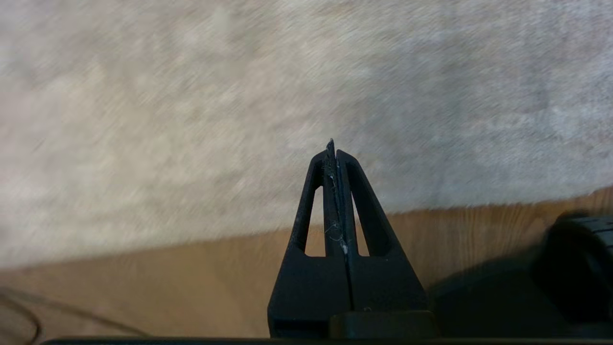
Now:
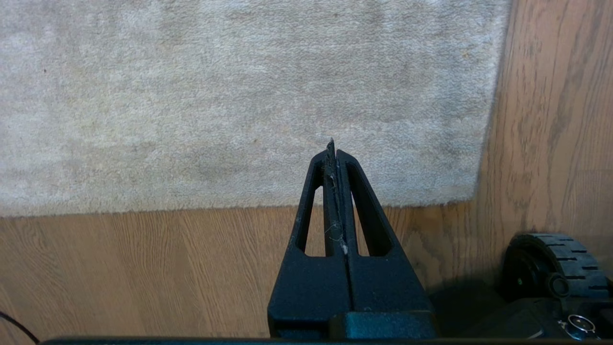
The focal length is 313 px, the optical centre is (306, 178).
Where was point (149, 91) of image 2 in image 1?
[225, 120]
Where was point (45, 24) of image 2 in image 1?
[89, 59]
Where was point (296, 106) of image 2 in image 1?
[409, 112]
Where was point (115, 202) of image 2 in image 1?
[206, 232]
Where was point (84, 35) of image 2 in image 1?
[137, 66]
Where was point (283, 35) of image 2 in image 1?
[396, 24]
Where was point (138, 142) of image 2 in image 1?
[221, 173]
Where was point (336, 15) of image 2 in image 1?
out of view
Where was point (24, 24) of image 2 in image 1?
[66, 65]
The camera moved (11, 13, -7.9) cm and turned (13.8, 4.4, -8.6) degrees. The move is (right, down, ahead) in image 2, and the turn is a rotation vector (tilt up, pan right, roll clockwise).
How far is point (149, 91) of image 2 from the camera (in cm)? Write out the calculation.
Match in image 1: (225, 120)
Lens distortion: small
Corrected for the turn = (225, 120) rotated by (-13.8, -4.4, 8.6) degrees = (205, 182)
Shift in y = 182 - 91 = 91 px
Pixels from centre = 182 - 178 = 4 px
Depth = (focal length × move down - pixels from centre × move ahead) / shift = (313 × 13 - 4 × (-7.9)) / 91 = (4069 - (-31.6)) / 91 = 4100.6 / 91 = 45.1 cm
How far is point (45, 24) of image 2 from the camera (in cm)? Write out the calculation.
Match in image 1: (89, 59)
Lens distortion: small
Corrected for the turn = (89, 59) rotated by (-13.8, -4.4, 8.6) degrees = (84, 104)
Shift in y = 104 - 24 = 80 px
Pixels from centre = 104 - 178 = -74 px
Depth = (focal length × move down - pixels from centre × move ahead) / shift = (313 × 13 - (-74) × (-7.9)) / 80 = (4069 - 584.6) / 80 = 3484.4 / 80 = 43.6 cm
